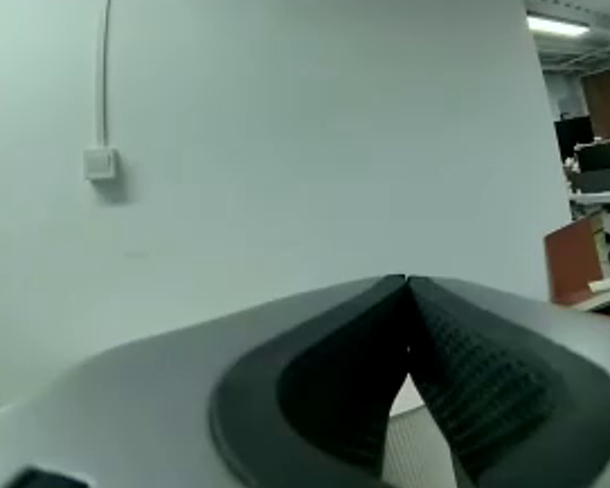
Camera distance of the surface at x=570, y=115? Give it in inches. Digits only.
149.9

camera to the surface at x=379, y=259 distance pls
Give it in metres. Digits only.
1.207

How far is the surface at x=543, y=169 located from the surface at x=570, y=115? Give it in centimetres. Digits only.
394.5

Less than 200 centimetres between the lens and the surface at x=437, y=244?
yep

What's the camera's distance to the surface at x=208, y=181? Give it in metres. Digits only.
1.037

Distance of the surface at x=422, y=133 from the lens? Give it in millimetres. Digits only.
1180

